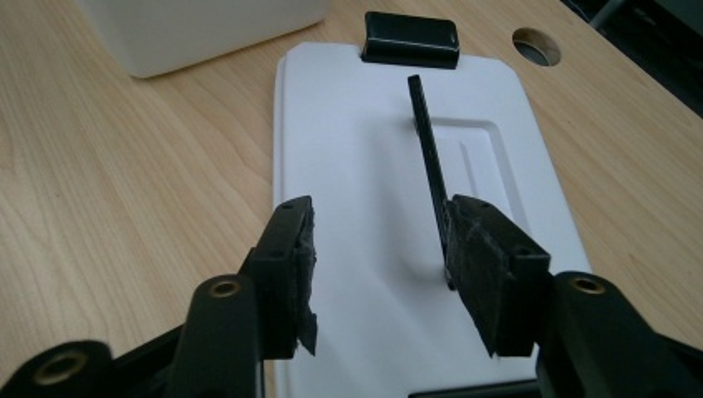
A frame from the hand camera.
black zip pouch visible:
nope
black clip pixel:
(x=410, y=38)
